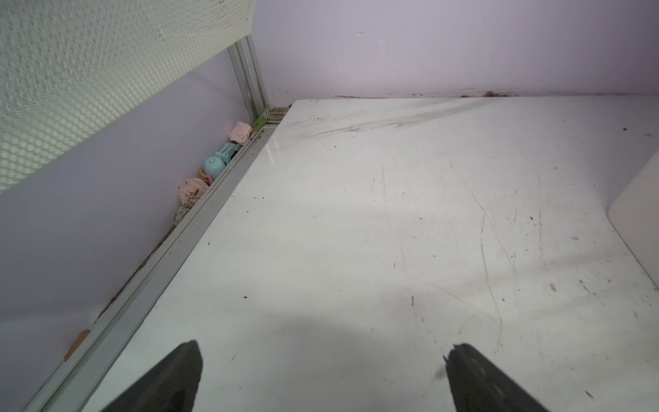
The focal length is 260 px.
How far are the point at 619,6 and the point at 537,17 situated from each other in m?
0.077

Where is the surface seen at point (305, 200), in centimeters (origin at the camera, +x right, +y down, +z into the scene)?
(-2.7, -0.5, 28.1)

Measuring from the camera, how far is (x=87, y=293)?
0.779ft

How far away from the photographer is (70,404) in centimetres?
17.9

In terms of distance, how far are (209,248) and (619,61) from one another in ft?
1.715

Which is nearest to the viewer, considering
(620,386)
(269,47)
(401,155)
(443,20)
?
(620,386)

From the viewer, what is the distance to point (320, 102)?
0.442m

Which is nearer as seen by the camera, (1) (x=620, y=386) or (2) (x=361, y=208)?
(1) (x=620, y=386)

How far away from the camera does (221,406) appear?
6.29 inches

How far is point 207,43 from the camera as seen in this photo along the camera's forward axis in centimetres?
18.9

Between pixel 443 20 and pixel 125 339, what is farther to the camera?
pixel 443 20

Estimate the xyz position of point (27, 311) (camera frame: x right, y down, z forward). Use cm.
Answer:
(-24.1, 7.9, 20.3)

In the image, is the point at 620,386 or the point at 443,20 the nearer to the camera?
the point at 620,386

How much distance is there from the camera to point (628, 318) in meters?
0.162

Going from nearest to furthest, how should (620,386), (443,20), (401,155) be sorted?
(620,386)
(401,155)
(443,20)

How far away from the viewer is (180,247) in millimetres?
267

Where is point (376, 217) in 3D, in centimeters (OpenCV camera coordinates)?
(4.6, 1.1, 25.0)

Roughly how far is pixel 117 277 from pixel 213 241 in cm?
10.4

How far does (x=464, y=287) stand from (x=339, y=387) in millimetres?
111

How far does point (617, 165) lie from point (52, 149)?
0.427 metres

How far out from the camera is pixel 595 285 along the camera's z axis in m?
0.178

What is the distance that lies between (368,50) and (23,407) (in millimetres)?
498

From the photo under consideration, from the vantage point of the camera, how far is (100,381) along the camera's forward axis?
185 millimetres
